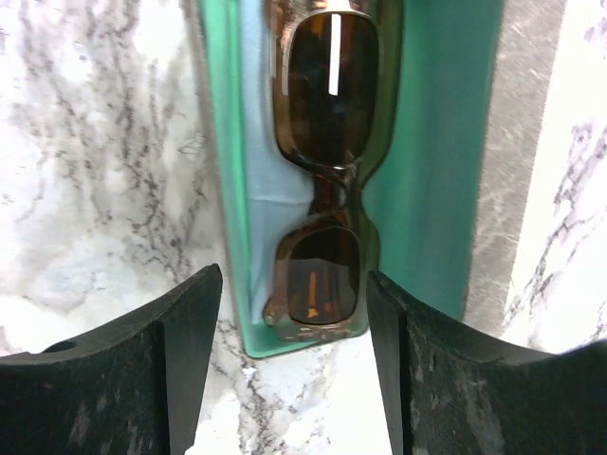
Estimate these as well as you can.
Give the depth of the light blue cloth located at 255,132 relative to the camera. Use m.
Approximately 0.139 meters.
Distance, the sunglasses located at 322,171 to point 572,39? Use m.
Approximately 0.149 meters.
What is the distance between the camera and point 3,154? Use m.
Approximately 0.130 meters.
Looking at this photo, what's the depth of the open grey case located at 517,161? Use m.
Approximately 0.091 meters.
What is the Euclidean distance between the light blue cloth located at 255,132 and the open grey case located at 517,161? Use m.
Approximately 0.088 meters.
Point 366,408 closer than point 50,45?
No.
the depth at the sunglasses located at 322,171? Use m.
Approximately 0.138 meters.
